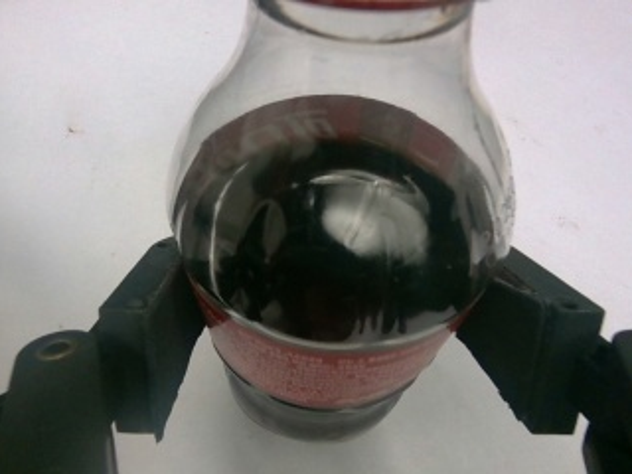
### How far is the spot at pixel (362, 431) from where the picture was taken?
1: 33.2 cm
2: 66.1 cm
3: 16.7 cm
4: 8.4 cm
3

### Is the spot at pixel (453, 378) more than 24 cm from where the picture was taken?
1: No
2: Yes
1

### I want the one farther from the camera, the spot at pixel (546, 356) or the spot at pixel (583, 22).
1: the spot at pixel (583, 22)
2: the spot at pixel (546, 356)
1

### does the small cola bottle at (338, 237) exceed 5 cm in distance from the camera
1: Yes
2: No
1

